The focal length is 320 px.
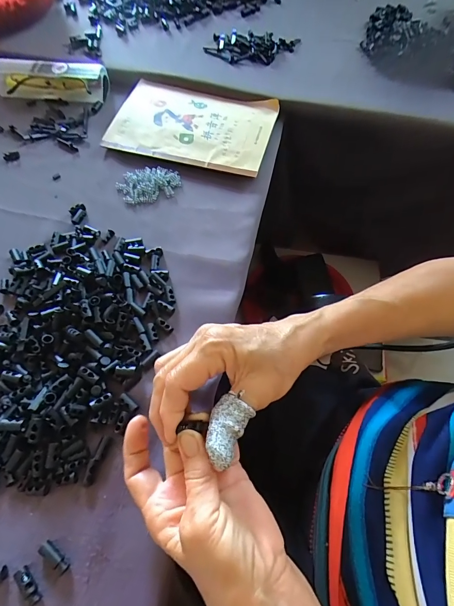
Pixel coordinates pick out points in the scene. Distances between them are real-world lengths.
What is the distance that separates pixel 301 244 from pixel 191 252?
0.49 meters

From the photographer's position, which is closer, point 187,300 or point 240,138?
point 187,300

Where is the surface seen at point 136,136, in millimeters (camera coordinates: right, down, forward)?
(-119, -219, 427)

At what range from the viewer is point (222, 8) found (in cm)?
58.5

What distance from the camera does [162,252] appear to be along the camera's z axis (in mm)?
353

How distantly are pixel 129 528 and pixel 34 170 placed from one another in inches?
16.48

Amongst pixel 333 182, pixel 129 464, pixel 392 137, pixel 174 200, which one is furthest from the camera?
pixel 333 182

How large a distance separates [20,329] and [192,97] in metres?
0.39

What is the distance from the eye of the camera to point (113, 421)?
0.27 meters

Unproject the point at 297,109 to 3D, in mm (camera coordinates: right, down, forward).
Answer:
(99, -270, 452)

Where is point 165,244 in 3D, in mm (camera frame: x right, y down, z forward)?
(-68, -65, 358)

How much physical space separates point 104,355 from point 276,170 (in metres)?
0.43

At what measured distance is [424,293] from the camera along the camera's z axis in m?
0.28

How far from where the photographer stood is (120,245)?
35.5cm

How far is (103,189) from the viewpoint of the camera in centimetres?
40.0

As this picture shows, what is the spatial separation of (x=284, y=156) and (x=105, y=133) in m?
0.27

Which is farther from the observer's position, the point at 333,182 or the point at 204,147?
the point at 333,182

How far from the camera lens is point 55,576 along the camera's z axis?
0.23 meters

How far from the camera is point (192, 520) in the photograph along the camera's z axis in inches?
7.20

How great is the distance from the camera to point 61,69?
1.504 feet

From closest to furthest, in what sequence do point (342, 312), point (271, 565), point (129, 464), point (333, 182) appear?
point (271, 565) → point (129, 464) → point (342, 312) → point (333, 182)

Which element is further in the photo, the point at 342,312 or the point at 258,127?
the point at 258,127

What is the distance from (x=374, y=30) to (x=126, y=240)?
0.55 metres
